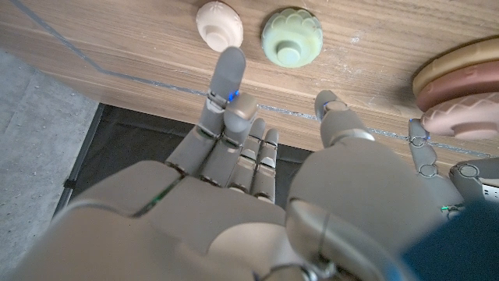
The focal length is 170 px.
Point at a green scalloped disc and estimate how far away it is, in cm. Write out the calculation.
Position in the image: (292, 36)
Endpoints: (261, 38), (322, 38)
Apparent size = 322 − 261 = 61 px
Actual size ≈ 5.9 cm
Depth = focal length × actual size ÷ apparent size = 170 × 5.9 ÷ 61 = 16.4 cm
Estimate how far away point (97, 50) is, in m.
0.293
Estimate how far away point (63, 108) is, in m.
0.515
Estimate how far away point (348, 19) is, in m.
0.160
